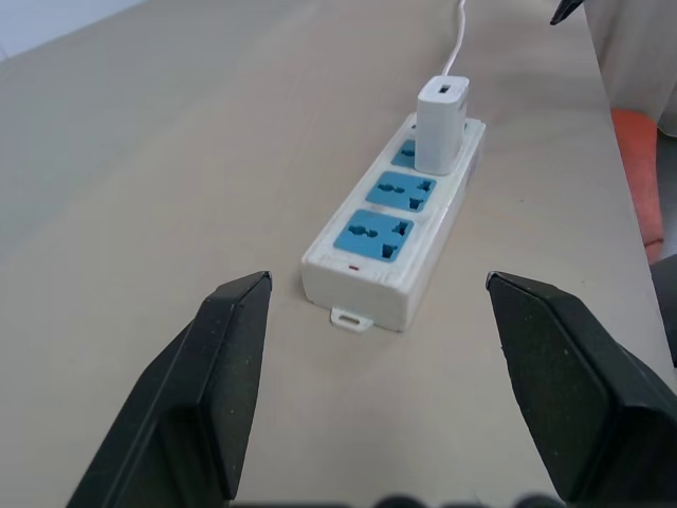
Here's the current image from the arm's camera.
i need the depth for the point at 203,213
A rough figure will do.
290 millimeters.
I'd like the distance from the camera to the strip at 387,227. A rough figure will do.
215 millimeters.
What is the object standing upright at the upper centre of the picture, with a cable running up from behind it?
It is a white charger plugged into a power strip.
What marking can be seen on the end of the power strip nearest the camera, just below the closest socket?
A small red mark.
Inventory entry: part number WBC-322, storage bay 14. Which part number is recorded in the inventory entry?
The recorded part number is WBC-322.
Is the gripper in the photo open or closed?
It is open.
